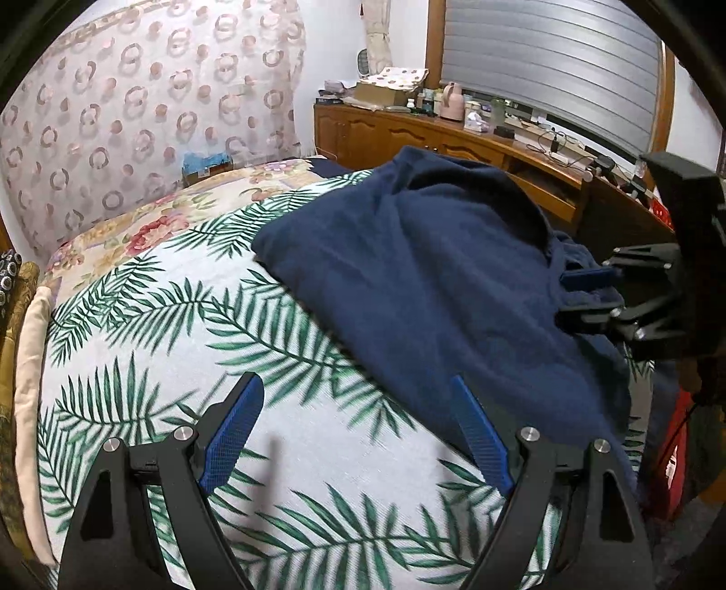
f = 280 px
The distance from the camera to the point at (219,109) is 128.4 cm.
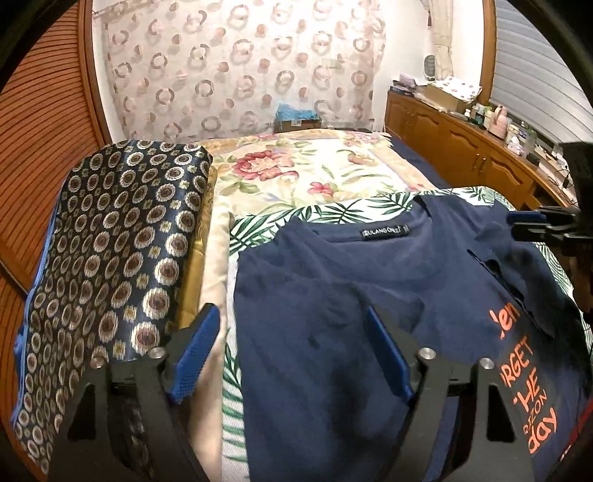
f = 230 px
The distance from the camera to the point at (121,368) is 6.0 cm.
